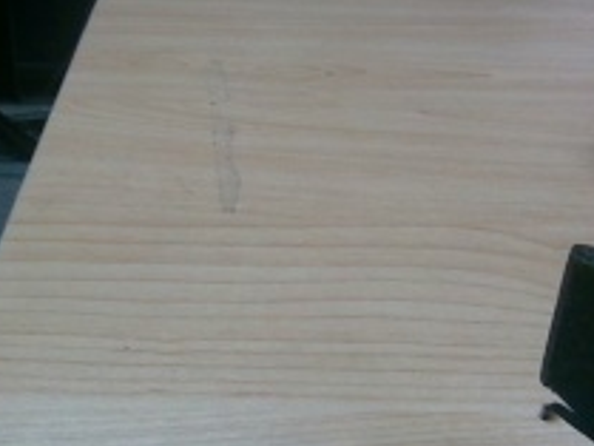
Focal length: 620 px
(1) I want to know how far the spot at pixel <308, 151> is from the camera. In millimetres, please. No need to be exact.
Solution: ~282 mm.
(2) which is nearer, the spot at pixel <498, 282> or the spot at pixel <279, 78>
Solution: The spot at pixel <498, 282>.
(3) Need depth of the spot at pixel <365, 80> from the camera. In millimetres, please. No need to be exact.
Solution: ~356 mm.
(4) How far does the spot at pixel <72, 234> lie from the point of view of this shot? In millimetres, please. No need to be exact.
Solution: ~212 mm.
(5) depth from camera for the spot at pixel <251, 32>
In millimetres, please. No need to be exact.
Solution: ~404 mm.
(6) Under 200 mm from the camera, the spot at pixel <302, 194>?
Solution: No.
